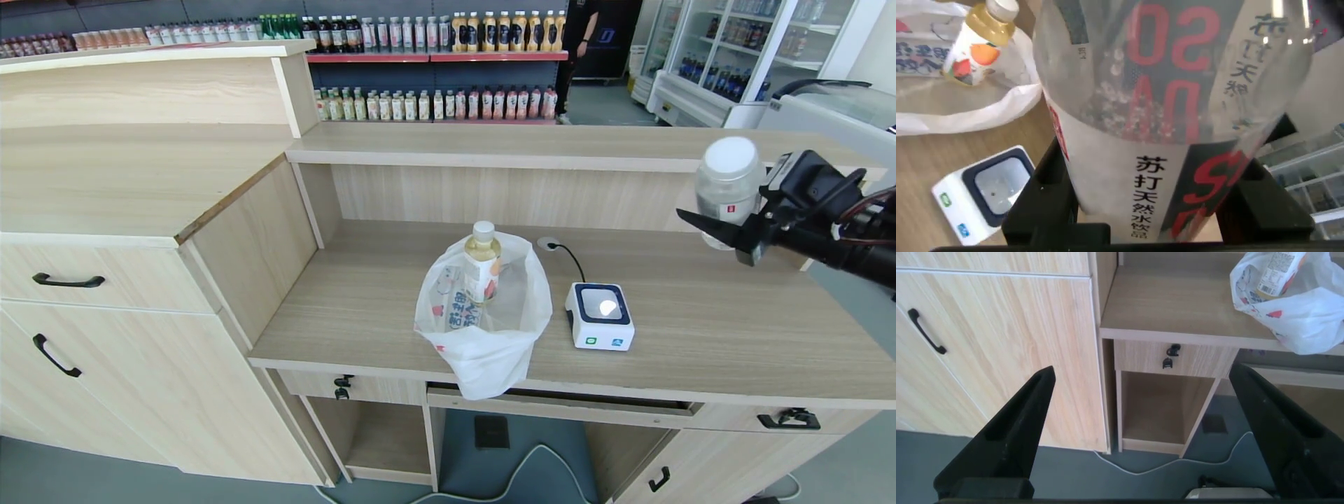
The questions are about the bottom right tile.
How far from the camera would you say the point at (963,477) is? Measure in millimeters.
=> 70
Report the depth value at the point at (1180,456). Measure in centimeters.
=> 100.9
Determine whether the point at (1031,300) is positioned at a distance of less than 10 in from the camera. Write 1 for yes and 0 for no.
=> 0
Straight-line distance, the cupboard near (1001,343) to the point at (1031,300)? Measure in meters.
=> 0.161
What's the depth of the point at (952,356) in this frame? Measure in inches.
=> 24.4
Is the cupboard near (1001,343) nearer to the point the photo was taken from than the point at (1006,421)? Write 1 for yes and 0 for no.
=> 0
